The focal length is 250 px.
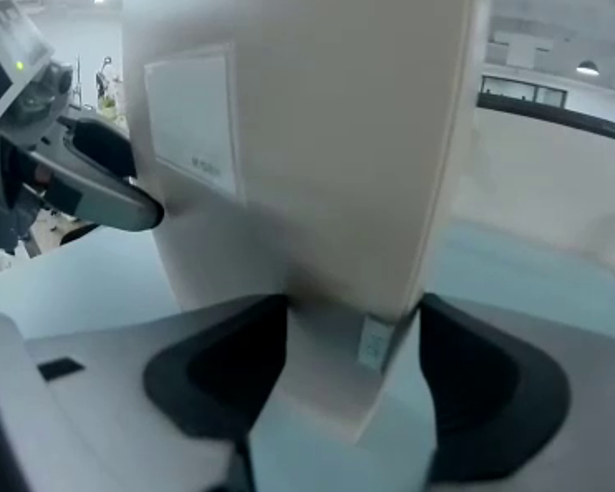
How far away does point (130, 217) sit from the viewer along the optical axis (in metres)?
0.14

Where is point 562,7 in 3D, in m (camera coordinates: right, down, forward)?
(4.536, -3.925, 1.583)

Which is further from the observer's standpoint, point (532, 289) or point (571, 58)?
point (571, 58)

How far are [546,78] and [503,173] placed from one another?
22.412 ft

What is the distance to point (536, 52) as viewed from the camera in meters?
2.88

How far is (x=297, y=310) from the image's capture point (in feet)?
0.37

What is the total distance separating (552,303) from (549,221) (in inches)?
7.63

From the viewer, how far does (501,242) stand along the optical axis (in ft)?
1.30

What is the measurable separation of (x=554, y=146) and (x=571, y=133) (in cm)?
4.0

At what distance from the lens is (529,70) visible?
10.834 ft

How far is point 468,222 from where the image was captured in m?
0.46

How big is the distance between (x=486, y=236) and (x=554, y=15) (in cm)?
617.1

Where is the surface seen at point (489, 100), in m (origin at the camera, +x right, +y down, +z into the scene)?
(0.340, -0.255, 0.330)

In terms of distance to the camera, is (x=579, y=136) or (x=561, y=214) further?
(x=561, y=214)

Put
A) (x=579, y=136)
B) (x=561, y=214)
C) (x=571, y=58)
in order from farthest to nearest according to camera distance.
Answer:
(x=571, y=58)
(x=561, y=214)
(x=579, y=136)

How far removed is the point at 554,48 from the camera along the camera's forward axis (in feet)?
8.53

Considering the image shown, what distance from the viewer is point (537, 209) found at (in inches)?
14.18

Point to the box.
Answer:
(342, 83)
